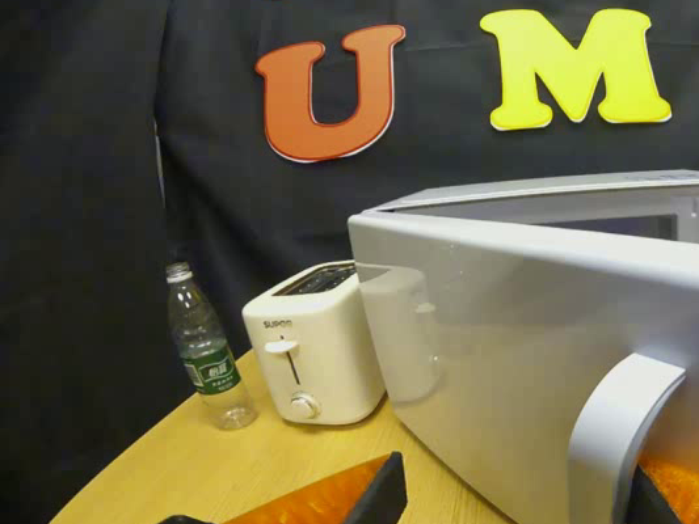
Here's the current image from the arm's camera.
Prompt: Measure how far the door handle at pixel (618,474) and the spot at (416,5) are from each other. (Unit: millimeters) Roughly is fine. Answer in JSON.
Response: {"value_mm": 855}

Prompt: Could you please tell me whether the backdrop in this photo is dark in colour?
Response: Yes, the backdrop is black.

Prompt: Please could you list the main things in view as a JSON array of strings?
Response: ["microwave oven", "toaster", "plastic bottle", "letter U", "letter M", "table", "black backdrop", "gripper fingers"]

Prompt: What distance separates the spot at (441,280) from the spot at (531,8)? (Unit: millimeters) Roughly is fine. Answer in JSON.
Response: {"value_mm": 723}

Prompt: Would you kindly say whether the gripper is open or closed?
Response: The gripper is open, with its orange fingers spread apart.

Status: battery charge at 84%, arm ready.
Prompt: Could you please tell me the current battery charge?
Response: 84%

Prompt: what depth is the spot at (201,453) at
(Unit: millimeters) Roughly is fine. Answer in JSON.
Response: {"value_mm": 416}

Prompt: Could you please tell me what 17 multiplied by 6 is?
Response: 102

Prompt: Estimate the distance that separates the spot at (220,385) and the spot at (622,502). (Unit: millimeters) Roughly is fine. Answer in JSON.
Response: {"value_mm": 430}

